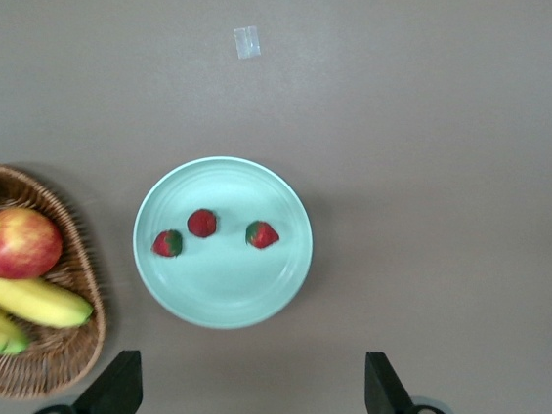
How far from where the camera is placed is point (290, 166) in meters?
0.43

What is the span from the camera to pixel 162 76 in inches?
16.04

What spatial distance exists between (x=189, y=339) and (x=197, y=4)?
38.3cm

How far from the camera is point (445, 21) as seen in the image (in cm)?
40.5

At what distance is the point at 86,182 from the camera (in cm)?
42.6

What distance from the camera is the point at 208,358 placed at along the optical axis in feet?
1.55

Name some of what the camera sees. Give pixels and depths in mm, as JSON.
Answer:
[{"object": "berries", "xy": [202, 224], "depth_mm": 411}]

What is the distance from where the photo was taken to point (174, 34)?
1.312 ft

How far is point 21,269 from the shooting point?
0.37 meters

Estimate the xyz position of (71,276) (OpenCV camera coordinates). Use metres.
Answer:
(-0.236, 0.081, 0.434)

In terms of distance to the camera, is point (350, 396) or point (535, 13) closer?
point (535, 13)

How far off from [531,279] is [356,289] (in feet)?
0.73

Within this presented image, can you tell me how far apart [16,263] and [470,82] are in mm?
506

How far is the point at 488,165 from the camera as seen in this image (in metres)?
0.44

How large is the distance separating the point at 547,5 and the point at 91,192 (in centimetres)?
53.7

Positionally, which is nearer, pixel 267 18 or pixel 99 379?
pixel 99 379

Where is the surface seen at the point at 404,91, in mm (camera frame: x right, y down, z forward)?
(142, -127, 418)

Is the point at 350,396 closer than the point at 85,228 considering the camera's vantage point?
No
